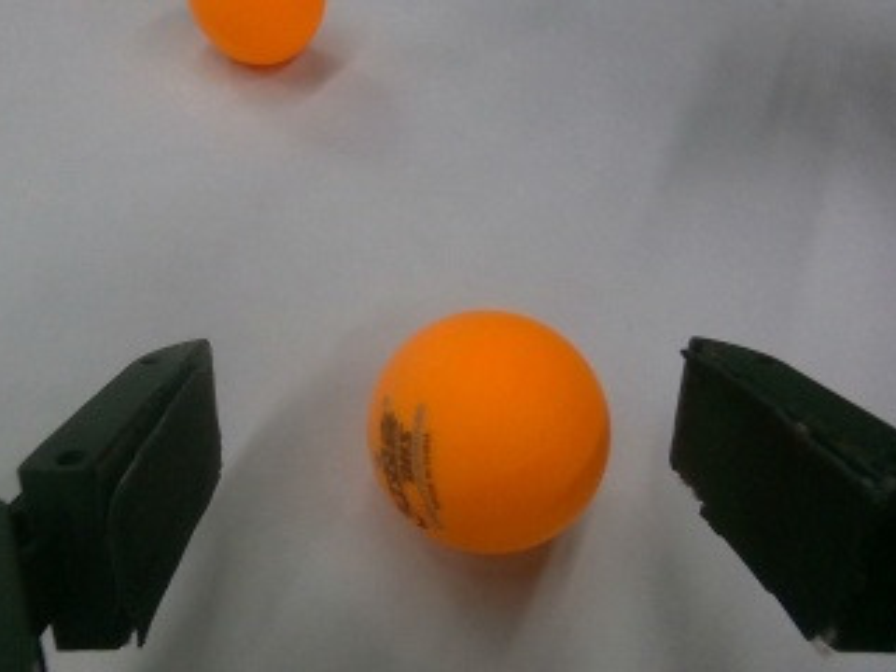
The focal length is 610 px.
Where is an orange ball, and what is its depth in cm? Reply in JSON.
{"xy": [261, 32], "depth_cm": 16.8}
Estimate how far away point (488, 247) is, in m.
0.157
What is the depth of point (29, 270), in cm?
13.4
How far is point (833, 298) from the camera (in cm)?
16.6
